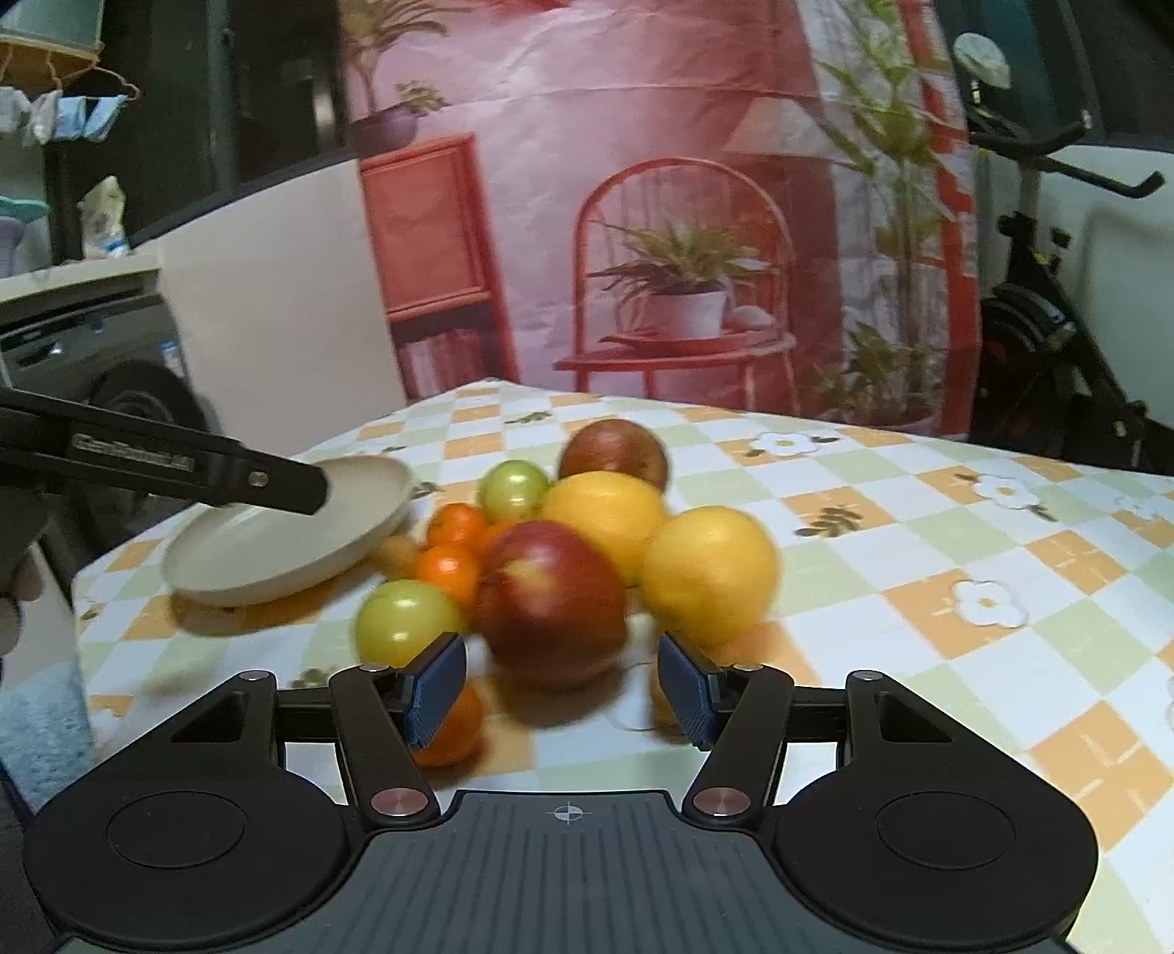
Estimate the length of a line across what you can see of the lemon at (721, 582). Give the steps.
Real size ≈ 5.7 cm
Opposite edges: (658, 531), (766, 618)
Size in pixels = √((766 − 658)² + (618 − 531)²) = 139 px
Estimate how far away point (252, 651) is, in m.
0.269
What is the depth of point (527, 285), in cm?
89.3
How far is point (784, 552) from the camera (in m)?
0.282
